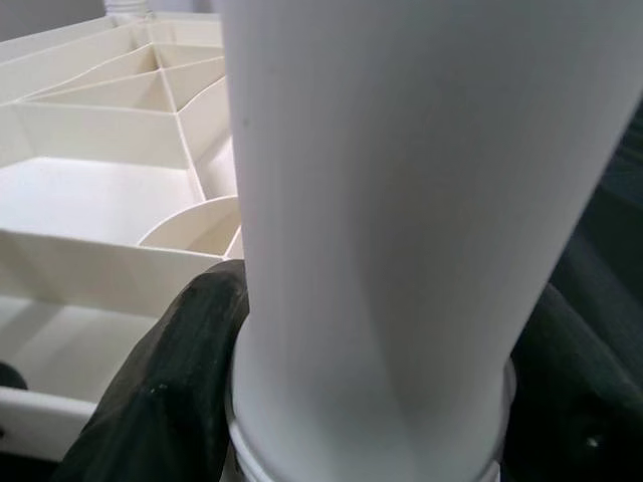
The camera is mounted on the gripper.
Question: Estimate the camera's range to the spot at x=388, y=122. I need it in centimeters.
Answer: It's about 4.3 centimeters away.

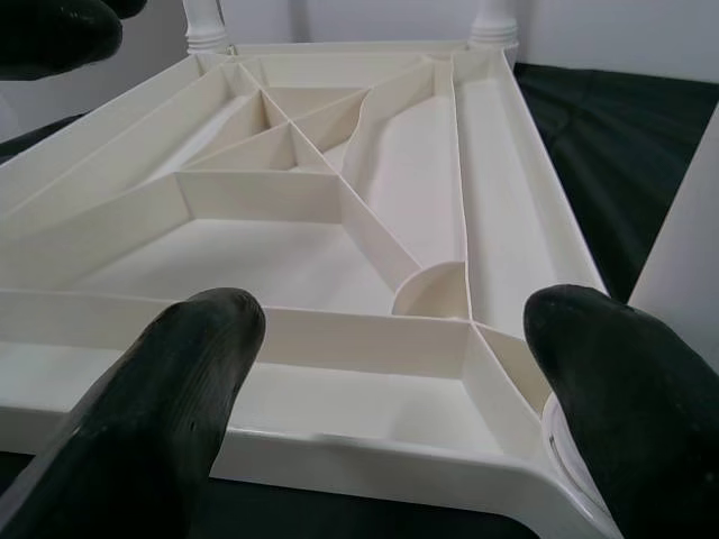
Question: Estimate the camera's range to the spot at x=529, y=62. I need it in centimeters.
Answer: It's about 49.5 centimeters away.

